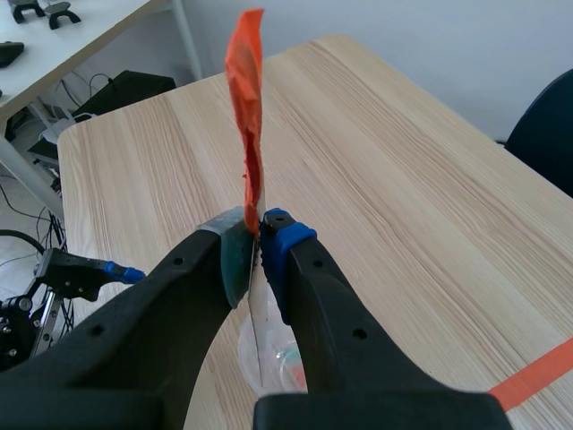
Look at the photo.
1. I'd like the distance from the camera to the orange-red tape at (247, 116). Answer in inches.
about 3.4 in
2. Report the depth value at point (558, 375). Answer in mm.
about 322 mm
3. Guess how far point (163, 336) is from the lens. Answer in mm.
about 74 mm
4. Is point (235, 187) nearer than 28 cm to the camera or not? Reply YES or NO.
NO
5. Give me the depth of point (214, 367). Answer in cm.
about 35.5 cm
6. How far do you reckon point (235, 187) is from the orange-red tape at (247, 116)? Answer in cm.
about 42.4 cm
